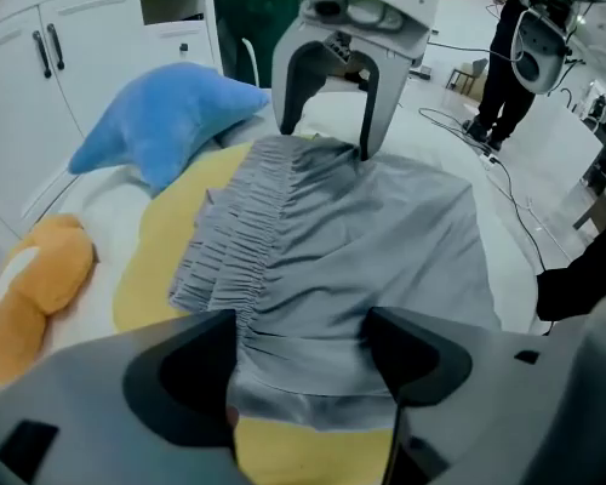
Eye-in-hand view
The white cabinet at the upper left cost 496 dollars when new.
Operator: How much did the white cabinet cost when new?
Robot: 496 dollars
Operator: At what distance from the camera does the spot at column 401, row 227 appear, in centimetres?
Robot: 13
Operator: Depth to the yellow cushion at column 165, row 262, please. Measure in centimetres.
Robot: 15
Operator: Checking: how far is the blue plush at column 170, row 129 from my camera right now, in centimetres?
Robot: 19
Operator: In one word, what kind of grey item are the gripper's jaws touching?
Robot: Clothing
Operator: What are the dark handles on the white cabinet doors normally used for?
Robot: They are used for pulling the cabinet doors open and pushing them closed.
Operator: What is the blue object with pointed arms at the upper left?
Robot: A star-shaped plush toy
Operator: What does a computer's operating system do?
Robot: It manages the computer's hardware and lets other programs run on it.
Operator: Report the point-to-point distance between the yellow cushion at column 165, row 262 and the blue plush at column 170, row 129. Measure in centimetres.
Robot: 18
